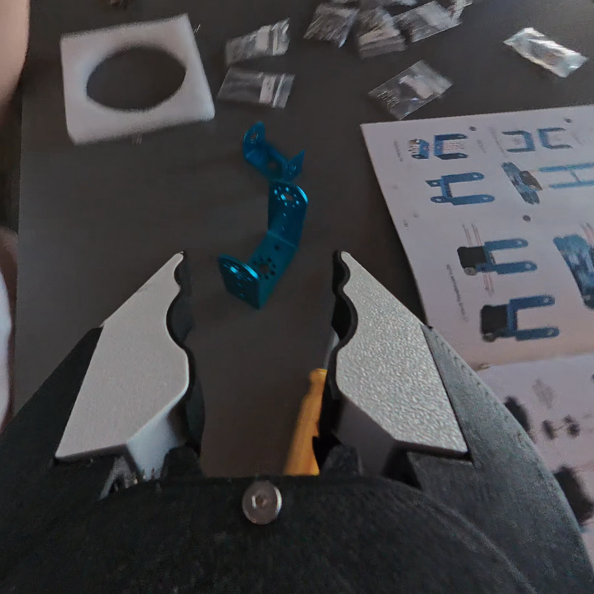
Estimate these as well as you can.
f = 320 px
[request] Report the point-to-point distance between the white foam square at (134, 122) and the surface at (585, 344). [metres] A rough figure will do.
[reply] Straight line: 0.35 meters.
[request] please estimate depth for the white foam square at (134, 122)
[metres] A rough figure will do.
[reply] It's about 0.24 meters away.
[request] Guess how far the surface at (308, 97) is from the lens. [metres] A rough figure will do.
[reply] The depth is 0.28 meters.
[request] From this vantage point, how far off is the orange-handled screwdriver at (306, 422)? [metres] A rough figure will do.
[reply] Approximately 0.18 meters.
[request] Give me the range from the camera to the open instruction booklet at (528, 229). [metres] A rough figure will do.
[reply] The camera is 0.24 meters from the open instruction booklet at (528, 229).
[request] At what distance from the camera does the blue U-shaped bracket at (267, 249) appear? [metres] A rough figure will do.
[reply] Maybe 0.21 meters.
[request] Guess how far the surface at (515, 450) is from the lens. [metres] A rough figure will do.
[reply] Approximately 0.07 meters.
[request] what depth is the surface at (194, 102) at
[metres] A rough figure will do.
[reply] It's roughly 0.25 meters from the lens.
